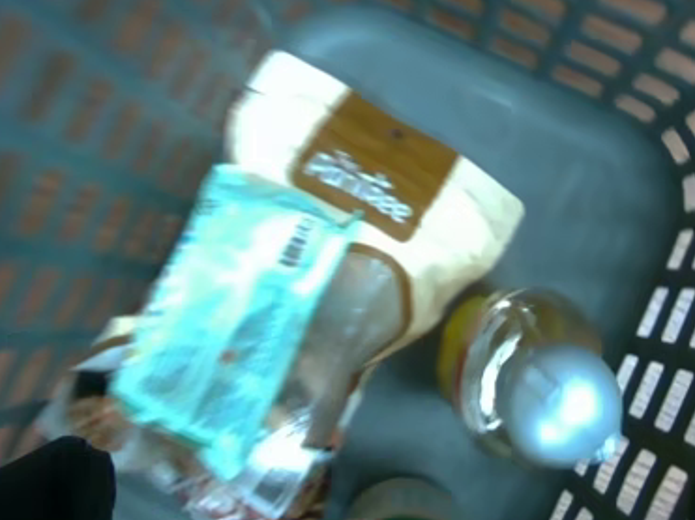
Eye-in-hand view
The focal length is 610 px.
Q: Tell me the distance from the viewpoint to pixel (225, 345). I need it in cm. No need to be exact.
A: ~27 centimetres.
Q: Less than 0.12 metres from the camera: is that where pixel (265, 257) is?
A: Nope.
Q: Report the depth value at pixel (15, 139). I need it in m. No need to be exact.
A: ~0.19 metres.
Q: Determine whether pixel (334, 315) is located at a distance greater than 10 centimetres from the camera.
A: Yep.
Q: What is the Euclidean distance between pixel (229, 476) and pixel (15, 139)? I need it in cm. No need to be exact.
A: ~16 centimetres.
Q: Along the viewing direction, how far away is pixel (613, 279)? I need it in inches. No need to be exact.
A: ~12 inches.
